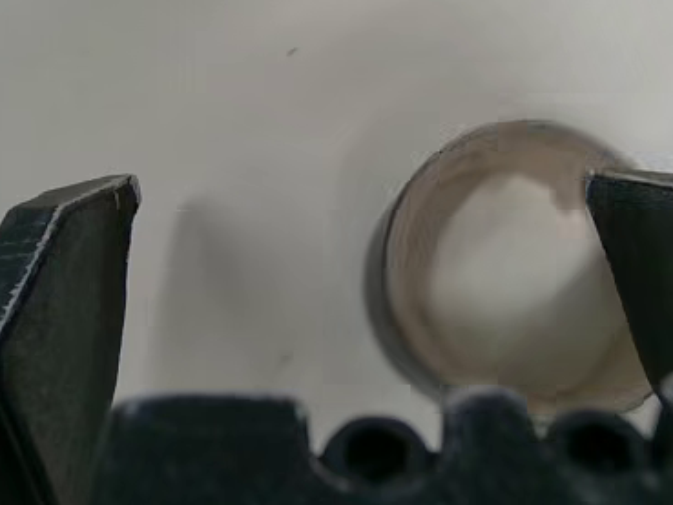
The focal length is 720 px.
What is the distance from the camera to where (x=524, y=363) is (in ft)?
0.409

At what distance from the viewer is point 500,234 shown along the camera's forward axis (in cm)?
13.3

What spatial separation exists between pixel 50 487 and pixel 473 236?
8.7 centimetres

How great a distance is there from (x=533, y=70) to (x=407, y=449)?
106 millimetres

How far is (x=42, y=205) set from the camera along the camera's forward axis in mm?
77

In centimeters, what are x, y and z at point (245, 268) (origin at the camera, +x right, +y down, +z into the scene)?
(-1.6, 0.3, 12.6)

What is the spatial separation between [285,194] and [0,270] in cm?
6.9

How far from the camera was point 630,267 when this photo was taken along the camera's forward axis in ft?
0.313

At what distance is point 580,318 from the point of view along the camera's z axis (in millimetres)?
128

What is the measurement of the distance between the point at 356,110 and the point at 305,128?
1.1 cm

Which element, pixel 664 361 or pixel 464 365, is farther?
pixel 464 365

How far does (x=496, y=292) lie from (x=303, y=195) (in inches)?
1.53

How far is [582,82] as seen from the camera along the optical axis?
0.143m

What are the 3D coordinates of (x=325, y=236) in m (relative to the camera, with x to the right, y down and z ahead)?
(-0.002, -0.003, 0.129)

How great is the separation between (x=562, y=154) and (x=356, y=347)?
0.055 metres

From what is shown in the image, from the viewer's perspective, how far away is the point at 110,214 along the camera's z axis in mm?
91

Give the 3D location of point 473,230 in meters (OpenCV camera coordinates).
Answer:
(0.025, -0.004, 0.132)

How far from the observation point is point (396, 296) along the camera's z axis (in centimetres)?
12.7

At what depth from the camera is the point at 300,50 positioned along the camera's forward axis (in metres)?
0.138
